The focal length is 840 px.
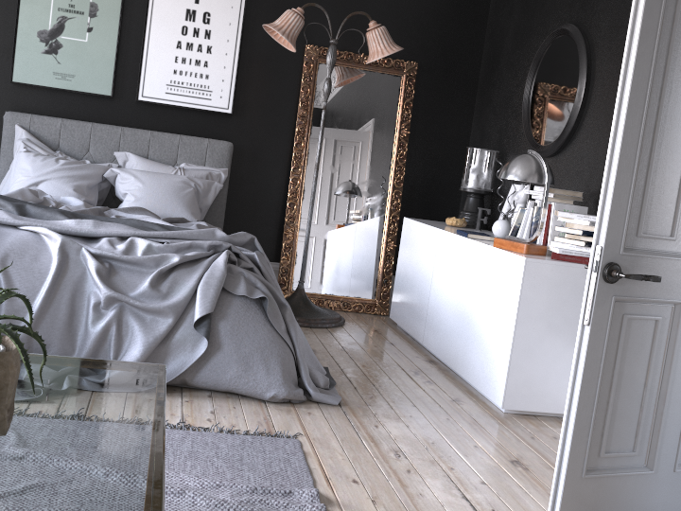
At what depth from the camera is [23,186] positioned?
236 inches

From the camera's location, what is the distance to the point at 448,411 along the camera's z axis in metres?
4.58

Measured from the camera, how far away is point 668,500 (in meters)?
3.42

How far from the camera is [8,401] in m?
1.81

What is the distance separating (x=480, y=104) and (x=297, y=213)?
6.10ft

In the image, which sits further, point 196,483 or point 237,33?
point 237,33

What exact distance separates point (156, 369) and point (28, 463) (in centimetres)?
82

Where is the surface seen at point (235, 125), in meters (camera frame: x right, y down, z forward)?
(-0.88, -1.09, 7.00)

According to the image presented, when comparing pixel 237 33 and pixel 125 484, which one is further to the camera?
pixel 237 33

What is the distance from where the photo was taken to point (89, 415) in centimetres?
204

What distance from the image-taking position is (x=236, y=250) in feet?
15.1

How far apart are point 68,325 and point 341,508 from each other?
5.94 feet

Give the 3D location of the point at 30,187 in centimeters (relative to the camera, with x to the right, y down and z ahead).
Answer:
(-223, -49, 601)

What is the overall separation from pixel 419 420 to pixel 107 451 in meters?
2.70

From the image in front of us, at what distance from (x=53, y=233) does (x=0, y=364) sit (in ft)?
8.74

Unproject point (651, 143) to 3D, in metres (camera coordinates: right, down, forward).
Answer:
(1.15, -0.41, 3.10)

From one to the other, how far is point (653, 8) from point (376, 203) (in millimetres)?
4319

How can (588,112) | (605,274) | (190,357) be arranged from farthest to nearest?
(588,112)
(190,357)
(605,274)

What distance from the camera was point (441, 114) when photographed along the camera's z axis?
734cm

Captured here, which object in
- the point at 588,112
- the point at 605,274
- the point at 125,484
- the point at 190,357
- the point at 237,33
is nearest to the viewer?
the point at 125,484

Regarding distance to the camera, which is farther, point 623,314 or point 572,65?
point 572,65

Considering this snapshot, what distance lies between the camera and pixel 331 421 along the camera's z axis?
13.5ft

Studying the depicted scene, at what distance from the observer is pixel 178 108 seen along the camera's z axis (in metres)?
6.88
